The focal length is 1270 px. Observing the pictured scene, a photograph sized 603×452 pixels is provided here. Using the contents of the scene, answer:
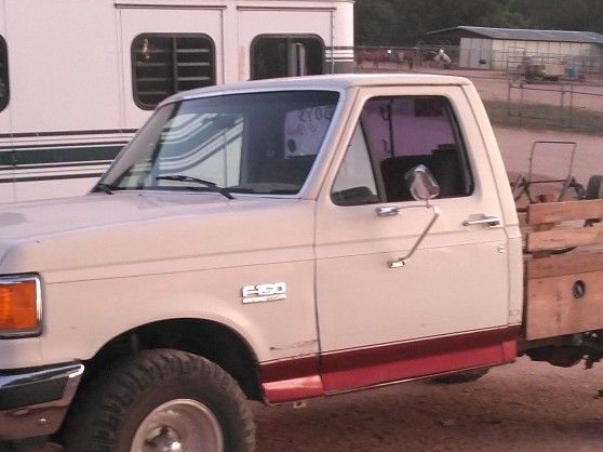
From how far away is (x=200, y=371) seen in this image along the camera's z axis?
5.37 m

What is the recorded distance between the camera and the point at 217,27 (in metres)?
9.63

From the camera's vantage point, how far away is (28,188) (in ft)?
29.0

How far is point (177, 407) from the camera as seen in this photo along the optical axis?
536 centimetres

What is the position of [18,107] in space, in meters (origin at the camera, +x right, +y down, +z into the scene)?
(-1.96, -0.82, 8.76)

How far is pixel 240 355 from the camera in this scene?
18.9 feet

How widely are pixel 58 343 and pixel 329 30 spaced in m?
5.72

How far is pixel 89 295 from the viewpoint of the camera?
5.07 m

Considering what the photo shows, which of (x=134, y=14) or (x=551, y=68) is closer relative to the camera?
(x=134, y=14)

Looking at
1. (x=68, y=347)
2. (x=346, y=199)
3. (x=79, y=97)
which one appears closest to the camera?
(x=68, y=347)

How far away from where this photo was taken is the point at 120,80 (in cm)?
920

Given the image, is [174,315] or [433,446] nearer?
[174,315]

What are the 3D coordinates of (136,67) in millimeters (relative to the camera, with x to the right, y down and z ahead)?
(-1208, -1160, 9286)

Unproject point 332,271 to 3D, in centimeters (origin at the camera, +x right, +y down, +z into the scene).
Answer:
(14, 21, 581)

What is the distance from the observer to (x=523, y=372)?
915cm

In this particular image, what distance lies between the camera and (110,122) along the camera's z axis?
30.2ft

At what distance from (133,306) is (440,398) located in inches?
143

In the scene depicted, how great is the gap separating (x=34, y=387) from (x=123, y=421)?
0.44m

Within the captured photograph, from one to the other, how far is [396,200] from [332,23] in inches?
171

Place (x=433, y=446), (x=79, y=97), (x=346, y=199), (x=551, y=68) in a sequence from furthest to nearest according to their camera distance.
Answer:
1. (x=551, y=68)
2. (x=79, y=97)
3. (x=433, y=446)
4. (x=346, y=199)

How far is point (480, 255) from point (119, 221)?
1.92 metres

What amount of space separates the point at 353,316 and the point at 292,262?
44cm

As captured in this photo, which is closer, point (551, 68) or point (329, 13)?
point (329, 13)
